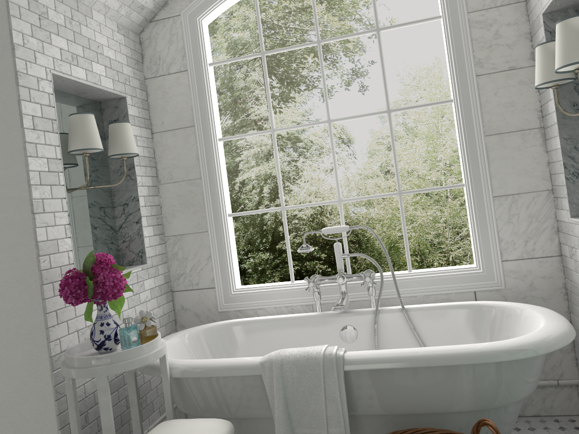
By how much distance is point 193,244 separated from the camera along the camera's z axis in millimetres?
3444

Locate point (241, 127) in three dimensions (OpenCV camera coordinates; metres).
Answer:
(-0.83, -1.18, 8.72)

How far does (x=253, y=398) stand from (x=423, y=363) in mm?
787

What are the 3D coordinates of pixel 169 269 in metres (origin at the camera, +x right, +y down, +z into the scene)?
(-0.83, 0.51, 3.49)

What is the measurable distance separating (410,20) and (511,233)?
233 inches

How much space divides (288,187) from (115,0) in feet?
18.5

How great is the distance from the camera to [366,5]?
8174mm

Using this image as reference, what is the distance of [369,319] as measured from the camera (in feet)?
9.45

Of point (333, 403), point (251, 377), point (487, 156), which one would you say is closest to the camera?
point (333, 403)

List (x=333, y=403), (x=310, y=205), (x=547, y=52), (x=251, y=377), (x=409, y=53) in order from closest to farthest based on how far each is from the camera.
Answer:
(x=333, y=403)
(x=251, y=377)
(x=547, y=52)
(x=310, y=205)
(x=409, y=53)

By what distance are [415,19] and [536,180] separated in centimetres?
579

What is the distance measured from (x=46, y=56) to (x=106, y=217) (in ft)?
3.48

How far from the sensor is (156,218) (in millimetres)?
3413

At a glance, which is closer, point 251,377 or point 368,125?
point 251,377

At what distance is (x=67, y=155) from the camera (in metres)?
2.89

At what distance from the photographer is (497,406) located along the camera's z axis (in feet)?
6.82

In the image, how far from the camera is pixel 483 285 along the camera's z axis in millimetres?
2999

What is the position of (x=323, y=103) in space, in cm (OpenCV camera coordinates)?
(56, -154, 837)

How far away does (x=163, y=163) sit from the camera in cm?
349

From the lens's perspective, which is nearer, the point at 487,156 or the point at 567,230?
the point at 567,230

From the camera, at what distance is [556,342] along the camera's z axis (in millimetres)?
2023

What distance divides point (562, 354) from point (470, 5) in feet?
6.97

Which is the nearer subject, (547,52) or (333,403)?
(333,403)
